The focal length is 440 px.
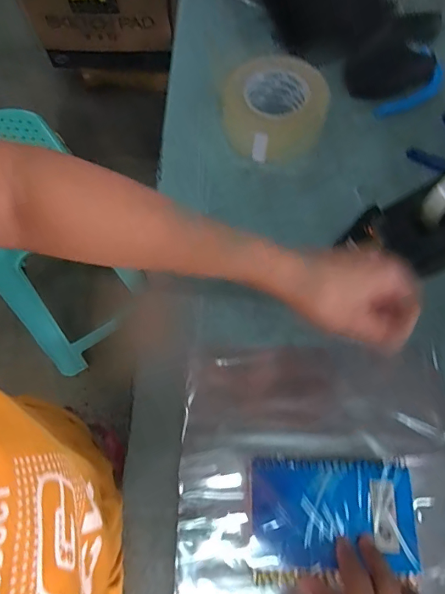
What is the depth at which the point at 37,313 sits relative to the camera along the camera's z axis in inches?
42.09

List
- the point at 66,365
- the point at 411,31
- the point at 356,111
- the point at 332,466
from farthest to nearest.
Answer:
the point at 66,365
the point at 411,31
the point at 356,111
the point at 332,466

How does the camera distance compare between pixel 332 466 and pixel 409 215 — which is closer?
pixel 332 466

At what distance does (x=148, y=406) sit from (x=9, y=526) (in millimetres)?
270

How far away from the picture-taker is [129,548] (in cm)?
38.4

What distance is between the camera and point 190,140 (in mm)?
616

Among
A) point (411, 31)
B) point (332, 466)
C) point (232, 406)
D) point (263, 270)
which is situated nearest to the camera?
point (263, 270)

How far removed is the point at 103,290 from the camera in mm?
1485

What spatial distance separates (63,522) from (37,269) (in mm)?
1332

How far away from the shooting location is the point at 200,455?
43.0 centimetres

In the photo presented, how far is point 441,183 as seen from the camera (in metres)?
0.438

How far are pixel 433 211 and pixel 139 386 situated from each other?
34.7 centimetres

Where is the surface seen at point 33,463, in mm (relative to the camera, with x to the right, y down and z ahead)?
(-89, 78, 202)

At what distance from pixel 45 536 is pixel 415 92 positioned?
689mm

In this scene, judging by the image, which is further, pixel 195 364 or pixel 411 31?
pixel 411 31

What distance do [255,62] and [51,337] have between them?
33.38 inches

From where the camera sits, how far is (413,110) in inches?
24.93

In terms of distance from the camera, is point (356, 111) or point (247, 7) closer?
point (356, 111)

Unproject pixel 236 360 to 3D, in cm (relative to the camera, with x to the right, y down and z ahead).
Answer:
(1.5, 6.9, 47.4)

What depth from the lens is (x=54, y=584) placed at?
0.646ft

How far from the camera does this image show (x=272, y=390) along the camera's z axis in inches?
18.21

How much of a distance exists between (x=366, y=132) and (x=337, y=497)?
0.470 metres

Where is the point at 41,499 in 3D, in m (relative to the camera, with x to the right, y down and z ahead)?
(-0.083, 0.093, 0.199)
